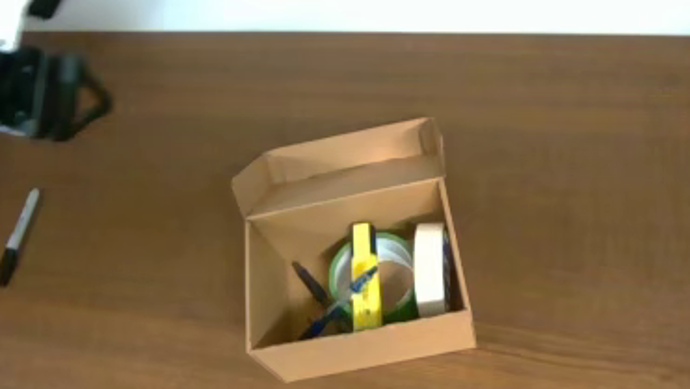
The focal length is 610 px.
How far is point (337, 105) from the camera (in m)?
0.758
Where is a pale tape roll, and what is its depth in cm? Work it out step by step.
Location: (432, 246)
Edge pixels: (432, 224), (432, 315)
Apparent size = 315 - 224 = 91 px
True size: about 8.2 cm
Depth = focal length * true size / apparent size = 610 * 8.2 / 91 = 55.0 cm
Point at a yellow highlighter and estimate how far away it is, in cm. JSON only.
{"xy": [367, 300], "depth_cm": 55.4}
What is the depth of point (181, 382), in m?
0.618
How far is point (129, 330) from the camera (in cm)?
65.7
